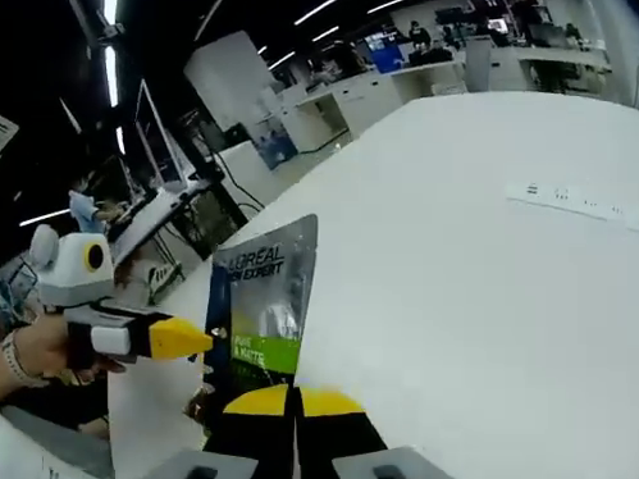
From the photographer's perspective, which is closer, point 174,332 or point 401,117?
point 174,332

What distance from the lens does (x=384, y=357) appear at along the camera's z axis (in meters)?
0.193

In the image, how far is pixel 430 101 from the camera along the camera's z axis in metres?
0.750

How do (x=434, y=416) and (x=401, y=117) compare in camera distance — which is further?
(x=401, y=117)

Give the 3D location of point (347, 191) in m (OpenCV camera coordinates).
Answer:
(0.048, -0.082, 0.456)

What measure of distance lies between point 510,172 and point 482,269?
0.189 m

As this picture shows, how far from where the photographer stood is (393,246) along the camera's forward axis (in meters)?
0.294

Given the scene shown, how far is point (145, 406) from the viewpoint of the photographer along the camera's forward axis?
0.243 m

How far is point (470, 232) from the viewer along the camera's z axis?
255 mm

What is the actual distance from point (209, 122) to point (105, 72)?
2418mm

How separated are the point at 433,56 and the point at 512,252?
89.26 inches

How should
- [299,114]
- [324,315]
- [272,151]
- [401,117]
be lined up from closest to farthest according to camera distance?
[324,315] → [401,117] → [299,114] → [272,151]

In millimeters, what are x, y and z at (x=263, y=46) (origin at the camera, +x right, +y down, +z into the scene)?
(-879, -3411, 3792)

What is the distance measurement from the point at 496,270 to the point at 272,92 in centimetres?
363.4

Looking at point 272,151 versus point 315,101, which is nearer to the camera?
point 315,101

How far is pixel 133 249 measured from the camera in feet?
1.349

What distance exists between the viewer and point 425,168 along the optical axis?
40.4 cm

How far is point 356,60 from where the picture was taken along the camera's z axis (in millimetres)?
3802

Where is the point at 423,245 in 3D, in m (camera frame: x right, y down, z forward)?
(0.110, 0.004, 0.274)

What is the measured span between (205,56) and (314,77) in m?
1.761

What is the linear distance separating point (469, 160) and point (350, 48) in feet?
15.570

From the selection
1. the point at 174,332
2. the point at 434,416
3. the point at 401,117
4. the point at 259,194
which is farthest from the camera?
the point at 259,194

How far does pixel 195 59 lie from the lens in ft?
10.633
